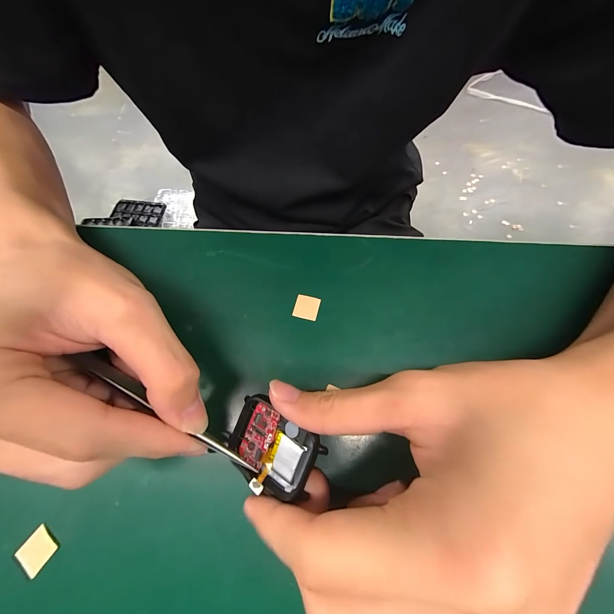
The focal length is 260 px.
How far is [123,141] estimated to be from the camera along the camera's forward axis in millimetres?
1364

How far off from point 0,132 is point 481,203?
1.37 m

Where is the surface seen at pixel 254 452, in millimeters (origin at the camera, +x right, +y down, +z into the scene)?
(-26, 73, 131)

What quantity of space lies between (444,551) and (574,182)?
1684 mm

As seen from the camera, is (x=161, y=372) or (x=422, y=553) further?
(x=161, y=372)

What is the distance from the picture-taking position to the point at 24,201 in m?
0.15

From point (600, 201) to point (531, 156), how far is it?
1.075ft

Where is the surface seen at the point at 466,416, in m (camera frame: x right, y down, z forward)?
(0.055, 0.038, 0.091)

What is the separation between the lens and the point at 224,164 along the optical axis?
0.33 meters

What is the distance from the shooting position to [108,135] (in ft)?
4.32

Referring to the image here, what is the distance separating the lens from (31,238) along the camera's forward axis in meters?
0.13

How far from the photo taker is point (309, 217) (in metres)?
0.38

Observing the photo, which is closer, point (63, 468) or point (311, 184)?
point (63, 468)

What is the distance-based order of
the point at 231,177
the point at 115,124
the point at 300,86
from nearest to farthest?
the point at 300,86, the point at 231,177, the point at 115,124

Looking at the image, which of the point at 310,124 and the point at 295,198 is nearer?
the point at 310,124

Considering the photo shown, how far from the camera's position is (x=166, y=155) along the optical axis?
1171 mm

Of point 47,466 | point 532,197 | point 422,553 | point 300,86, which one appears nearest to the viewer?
point 422,553

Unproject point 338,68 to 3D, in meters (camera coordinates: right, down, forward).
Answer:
(0.029, -0.218, 0.240)

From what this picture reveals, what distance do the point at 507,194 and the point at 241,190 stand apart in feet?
4.18

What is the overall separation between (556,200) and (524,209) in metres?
0.14

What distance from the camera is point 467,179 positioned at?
3.784 ft

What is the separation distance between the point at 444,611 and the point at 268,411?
8.9cm

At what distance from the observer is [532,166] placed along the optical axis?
1.16 meters
